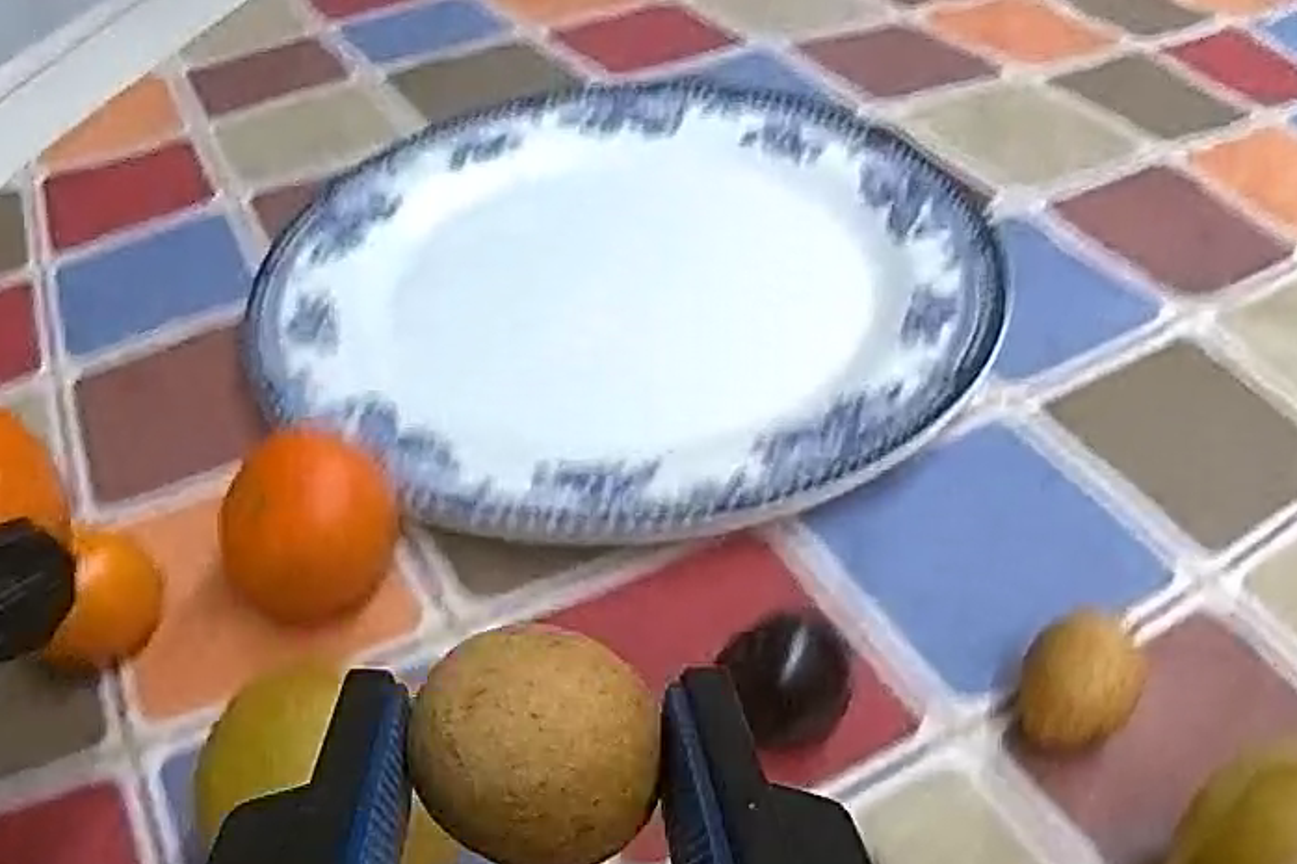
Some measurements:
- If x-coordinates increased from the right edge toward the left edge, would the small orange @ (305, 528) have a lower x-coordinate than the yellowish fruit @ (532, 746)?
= no
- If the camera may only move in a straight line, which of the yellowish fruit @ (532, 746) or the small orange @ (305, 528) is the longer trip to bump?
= the small orange
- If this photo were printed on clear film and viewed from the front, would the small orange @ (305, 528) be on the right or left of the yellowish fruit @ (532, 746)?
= left
